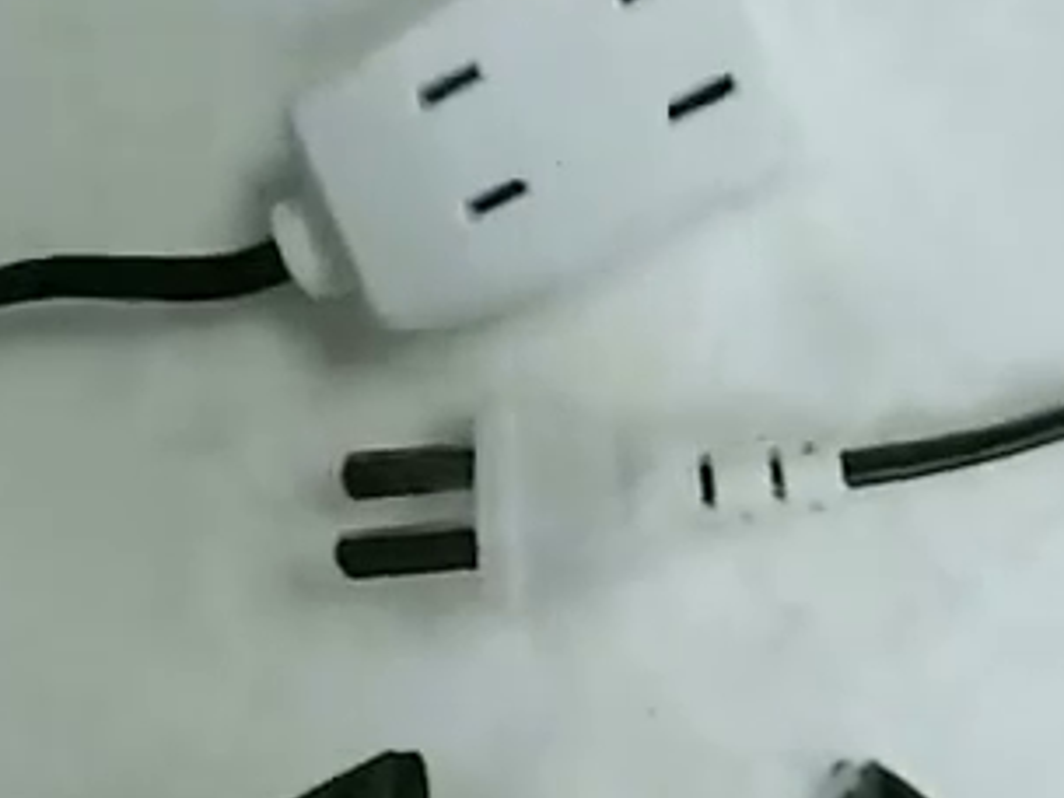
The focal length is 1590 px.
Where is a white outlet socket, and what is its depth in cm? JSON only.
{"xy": [537, 103], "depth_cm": 16.7}
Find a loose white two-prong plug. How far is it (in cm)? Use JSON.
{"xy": [572, 488], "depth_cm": 18.4}
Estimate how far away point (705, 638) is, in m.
0.183
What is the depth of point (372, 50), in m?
0.181
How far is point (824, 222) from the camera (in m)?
0.172
